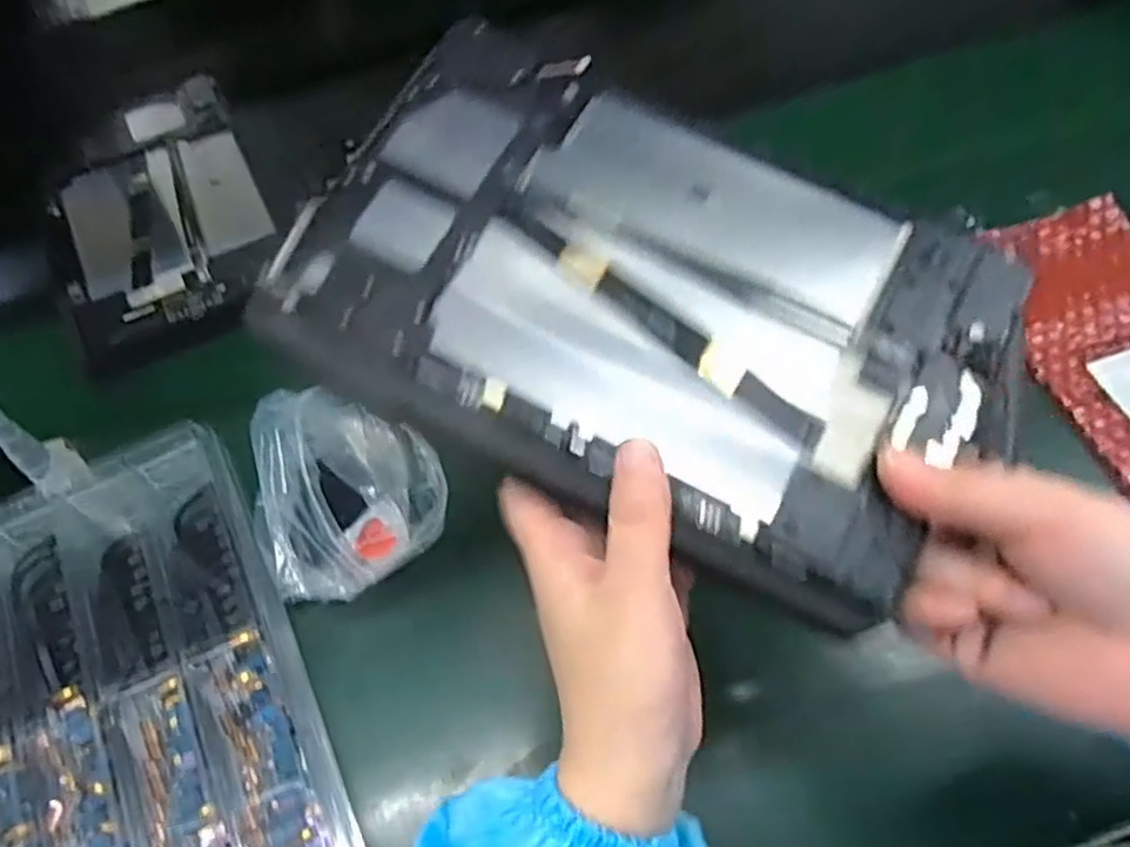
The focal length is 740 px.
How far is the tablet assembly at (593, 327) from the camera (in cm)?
26.9
